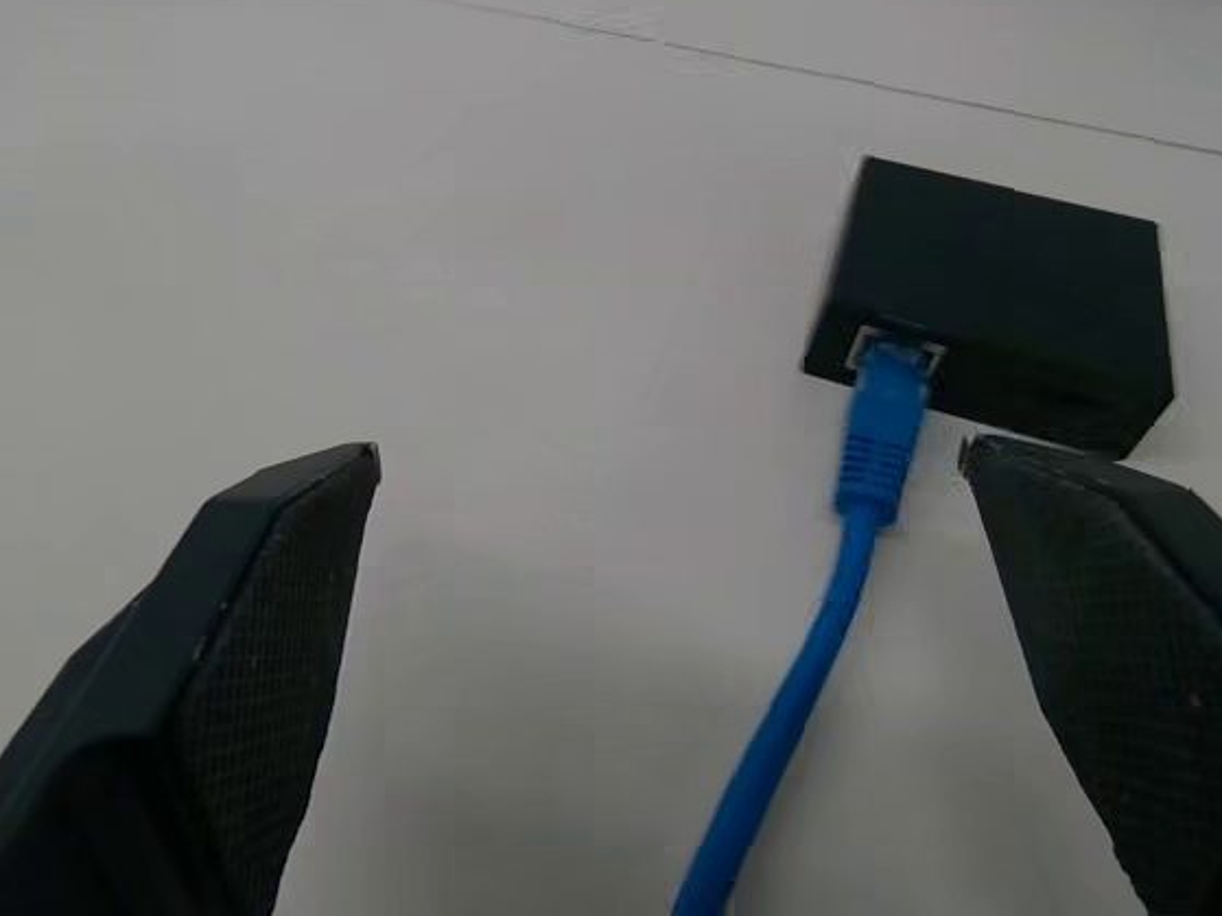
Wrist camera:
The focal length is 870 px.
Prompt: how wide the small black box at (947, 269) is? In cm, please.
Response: Roughly 5.8 cm.

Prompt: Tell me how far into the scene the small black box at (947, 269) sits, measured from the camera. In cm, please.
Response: Roughly 15.8 cm.

